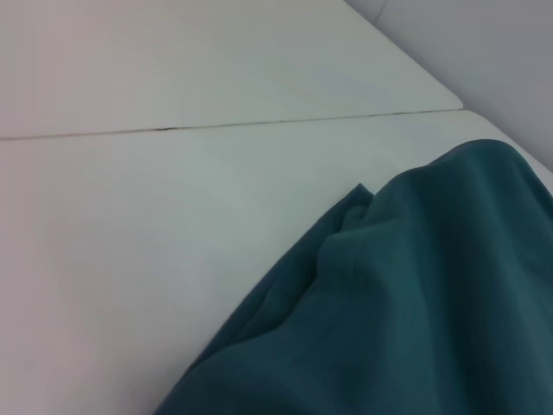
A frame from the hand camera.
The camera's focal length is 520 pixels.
### Range to the shirt located at x=415, y=303 (cm)? No need to be exact.
25 centimetres

### Camera-to-spot at x=404, y=288 range (cm)? No need to be exact.
25 centimetres

### Report the point-to-point distance between the spot at x=166, y=267 and the spot at x=36, y=91. (Unit: cm) No need to be exact.
15 centimetres

### I want to know how far the spot at x=192, y=357 is from the camera. (Unit: cm) No need to be exact.
23 centimetres

### How far does the camera sit from the spot at x=420, y=63 (cm)? No need to be exact.
73 centimetres

